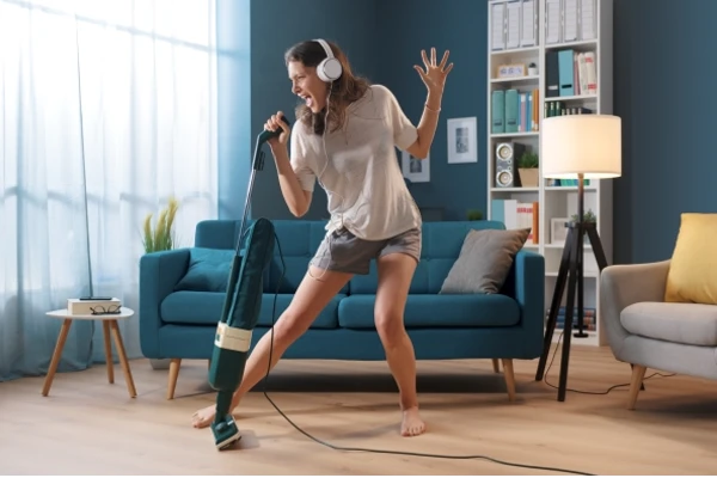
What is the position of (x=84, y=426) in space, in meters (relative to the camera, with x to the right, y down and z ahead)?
(-1.00, 0.68, 3.26)

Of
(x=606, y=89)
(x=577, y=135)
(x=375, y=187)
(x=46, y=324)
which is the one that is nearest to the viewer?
(x=375, y=187)

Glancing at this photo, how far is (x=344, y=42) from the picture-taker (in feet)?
21.4

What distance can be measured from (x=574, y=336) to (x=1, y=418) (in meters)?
3.09

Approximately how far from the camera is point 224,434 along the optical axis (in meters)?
2.84

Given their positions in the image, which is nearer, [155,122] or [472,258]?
[472,258]

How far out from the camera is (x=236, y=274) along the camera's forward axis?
9.22 ft

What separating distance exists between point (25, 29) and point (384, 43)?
304 centimetres

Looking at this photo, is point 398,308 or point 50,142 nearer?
point 398,308

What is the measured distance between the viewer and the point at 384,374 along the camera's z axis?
4398 millimetres

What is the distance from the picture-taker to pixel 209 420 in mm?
3166

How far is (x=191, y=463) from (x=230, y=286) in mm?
546

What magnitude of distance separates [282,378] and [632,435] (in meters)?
1.80

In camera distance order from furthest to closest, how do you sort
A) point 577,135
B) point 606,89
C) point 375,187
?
point 606,89 → point 577,135 → point 375,187

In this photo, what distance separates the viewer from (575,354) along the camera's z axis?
5148 mm

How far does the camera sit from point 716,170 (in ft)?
17.5

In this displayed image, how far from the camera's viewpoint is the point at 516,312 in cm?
370

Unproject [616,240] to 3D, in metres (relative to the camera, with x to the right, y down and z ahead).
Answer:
(1.66, 0.01, 5.76)

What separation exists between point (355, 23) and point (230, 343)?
4384mm

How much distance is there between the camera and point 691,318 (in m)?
3.26

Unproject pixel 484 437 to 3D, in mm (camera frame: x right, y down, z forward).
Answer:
(427, 673, 3031)

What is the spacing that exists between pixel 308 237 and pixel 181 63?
164 cm

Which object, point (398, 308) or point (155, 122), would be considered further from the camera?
point (155, 122)
